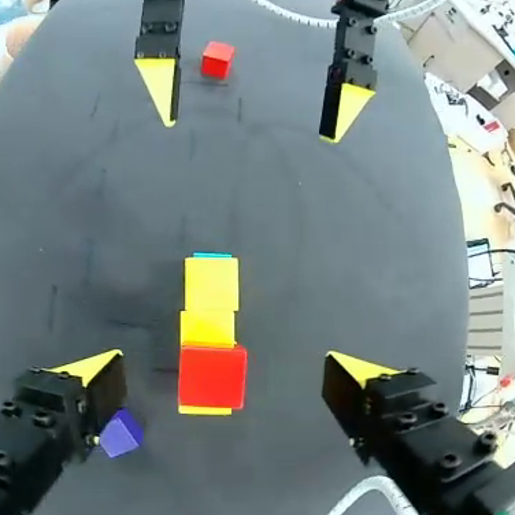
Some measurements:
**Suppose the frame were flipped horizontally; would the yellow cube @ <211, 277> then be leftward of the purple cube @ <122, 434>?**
yes

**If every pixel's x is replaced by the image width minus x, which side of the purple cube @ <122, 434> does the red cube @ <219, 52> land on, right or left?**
left

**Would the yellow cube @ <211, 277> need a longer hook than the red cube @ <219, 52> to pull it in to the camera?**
no

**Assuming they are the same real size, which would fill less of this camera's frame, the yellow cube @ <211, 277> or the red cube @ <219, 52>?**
the red cube

